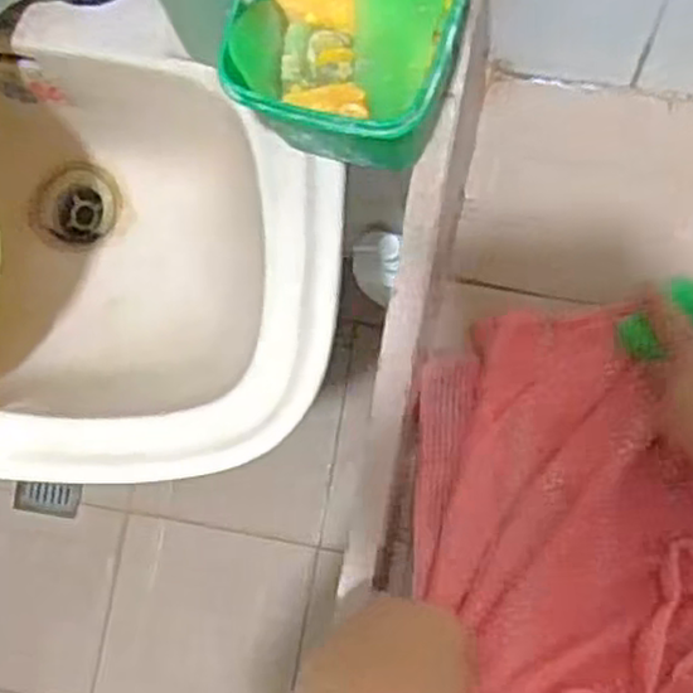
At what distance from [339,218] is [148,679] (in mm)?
953

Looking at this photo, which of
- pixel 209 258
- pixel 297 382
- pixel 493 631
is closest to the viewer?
pixel 493 631

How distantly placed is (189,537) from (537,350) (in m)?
0.826

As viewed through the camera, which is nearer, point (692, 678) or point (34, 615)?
point (692, 678)

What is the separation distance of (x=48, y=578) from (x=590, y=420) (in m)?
1.019

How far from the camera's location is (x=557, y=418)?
0.547 metres

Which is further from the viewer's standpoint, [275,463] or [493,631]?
[275,463]

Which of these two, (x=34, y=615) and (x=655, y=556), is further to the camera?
(x=34, y=615)

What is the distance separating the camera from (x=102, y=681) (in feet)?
4.108

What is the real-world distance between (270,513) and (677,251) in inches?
29.96

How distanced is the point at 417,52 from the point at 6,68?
1.047 ft

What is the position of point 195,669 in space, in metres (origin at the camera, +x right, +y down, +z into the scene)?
(-0.220, 0.471, 1.218)

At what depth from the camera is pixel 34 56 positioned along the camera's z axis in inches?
23.67

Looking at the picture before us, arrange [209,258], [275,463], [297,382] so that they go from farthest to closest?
[275,463] → [209,258] → [297,382]

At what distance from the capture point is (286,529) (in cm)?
121.7

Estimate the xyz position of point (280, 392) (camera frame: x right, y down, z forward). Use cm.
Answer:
(-4.0, 2.9, 52.3)

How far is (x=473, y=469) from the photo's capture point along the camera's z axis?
53.3 centimetres

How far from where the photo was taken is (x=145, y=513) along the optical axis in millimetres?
1287

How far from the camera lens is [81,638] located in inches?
50.02

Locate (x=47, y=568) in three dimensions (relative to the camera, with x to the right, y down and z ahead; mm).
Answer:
(-457, 340, 1297)

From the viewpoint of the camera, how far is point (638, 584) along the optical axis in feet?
1.569

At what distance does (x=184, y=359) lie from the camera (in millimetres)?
574

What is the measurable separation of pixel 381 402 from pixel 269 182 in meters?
0.161
